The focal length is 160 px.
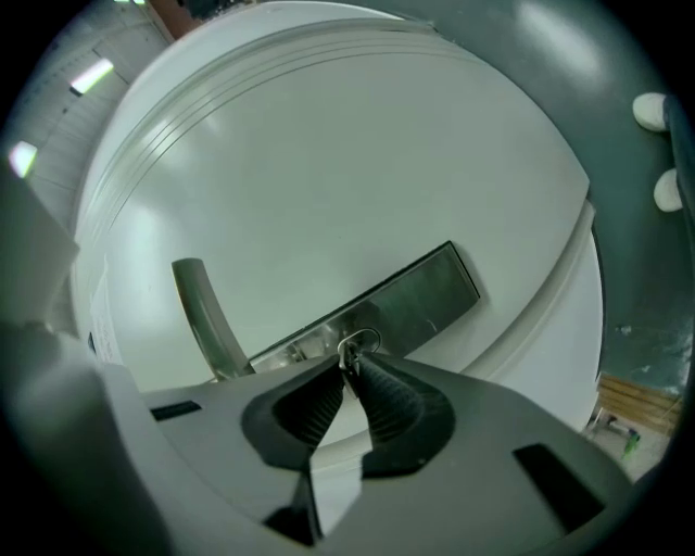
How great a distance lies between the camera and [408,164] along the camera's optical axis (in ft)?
0.52

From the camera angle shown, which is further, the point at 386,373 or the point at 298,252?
the point at 298,252

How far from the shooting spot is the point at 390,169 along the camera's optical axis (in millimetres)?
158

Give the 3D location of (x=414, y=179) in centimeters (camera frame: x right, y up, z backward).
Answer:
(7.1, 10.4, -15.8)

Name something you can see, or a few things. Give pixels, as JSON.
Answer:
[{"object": "wire ring", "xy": [366, 341]}, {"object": "door handle", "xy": [205, 315]}]

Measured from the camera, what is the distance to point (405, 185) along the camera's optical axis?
0.517 feet

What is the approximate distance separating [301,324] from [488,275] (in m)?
0.21

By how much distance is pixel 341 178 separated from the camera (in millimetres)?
156

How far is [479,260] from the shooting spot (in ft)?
0.51

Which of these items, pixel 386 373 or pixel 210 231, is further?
pixel 210 231

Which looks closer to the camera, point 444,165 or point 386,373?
point 386,373

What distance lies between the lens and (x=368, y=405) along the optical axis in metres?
0.09

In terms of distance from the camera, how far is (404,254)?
154 millimetres

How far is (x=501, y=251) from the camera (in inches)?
6.20

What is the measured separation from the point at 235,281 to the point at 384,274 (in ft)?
0.49

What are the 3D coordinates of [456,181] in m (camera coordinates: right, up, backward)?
(0.128, 0.111, -0.161)

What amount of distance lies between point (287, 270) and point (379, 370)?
117 mm

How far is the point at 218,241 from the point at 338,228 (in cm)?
13.2
